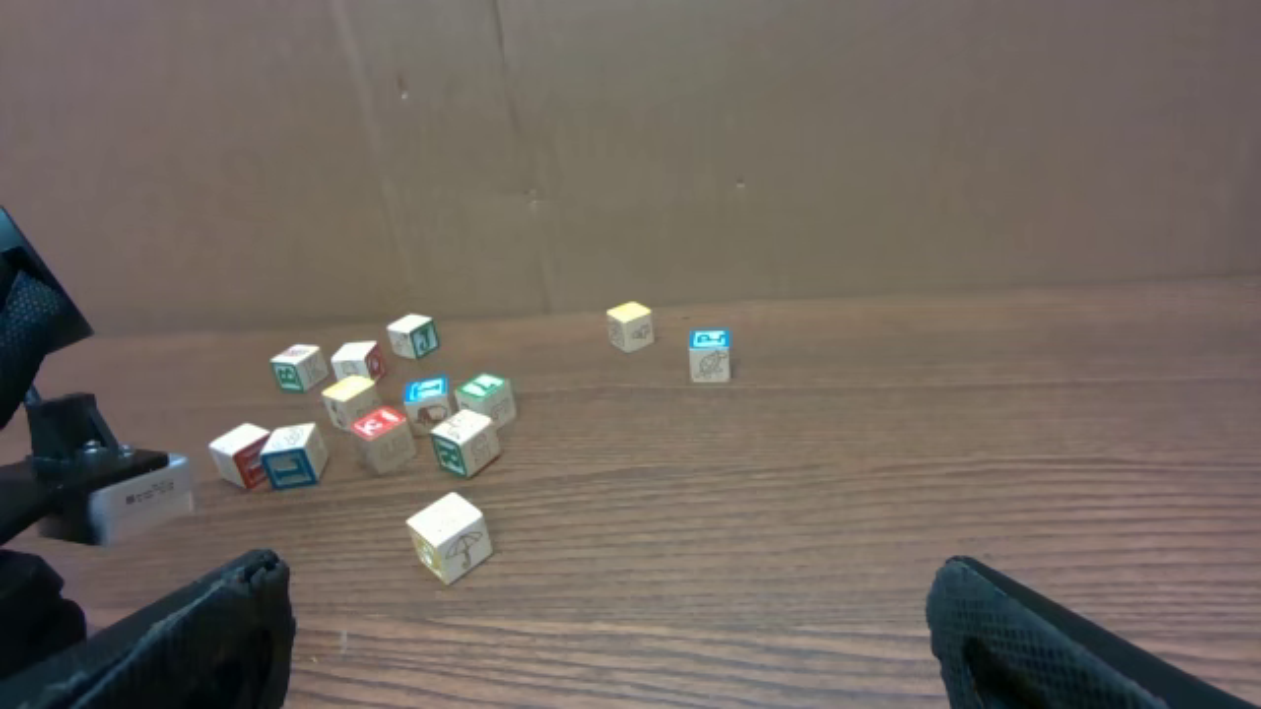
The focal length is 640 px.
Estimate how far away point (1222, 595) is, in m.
0.28
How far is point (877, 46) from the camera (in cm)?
51.1
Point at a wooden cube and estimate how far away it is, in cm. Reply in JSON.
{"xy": [296, 453], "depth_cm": 42.0}
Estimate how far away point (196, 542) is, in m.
0.39
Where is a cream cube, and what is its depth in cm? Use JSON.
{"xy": [633, 337], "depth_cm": 54.7}
